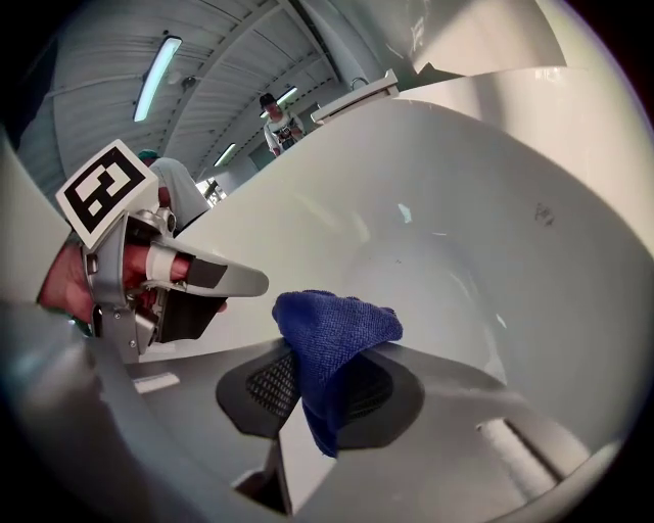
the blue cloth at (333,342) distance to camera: 7.8 cm
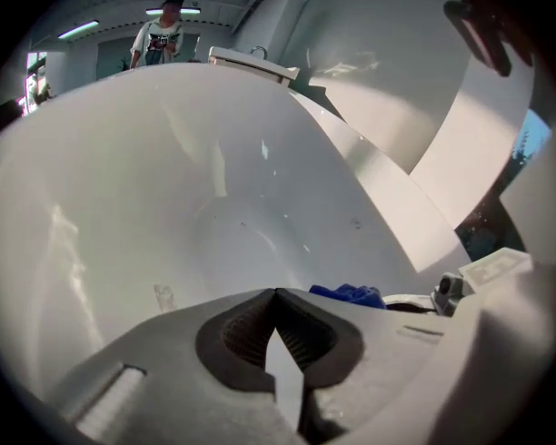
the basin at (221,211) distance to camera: 52.8 cm
